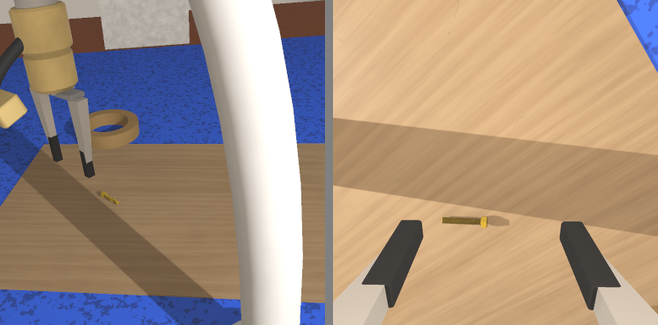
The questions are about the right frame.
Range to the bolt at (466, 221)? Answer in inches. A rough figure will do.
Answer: Around 7 inches.
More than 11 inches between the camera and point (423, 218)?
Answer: no
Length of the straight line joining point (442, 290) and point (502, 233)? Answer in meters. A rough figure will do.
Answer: Roughly 0.08 meters in a straight line.
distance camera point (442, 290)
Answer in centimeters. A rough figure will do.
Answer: It's roughly 21 centimeters from the lens.
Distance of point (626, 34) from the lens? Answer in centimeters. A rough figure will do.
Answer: Around 14 centimeters.
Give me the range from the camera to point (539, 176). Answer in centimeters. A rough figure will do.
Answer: About 17 centimeters from the camera.
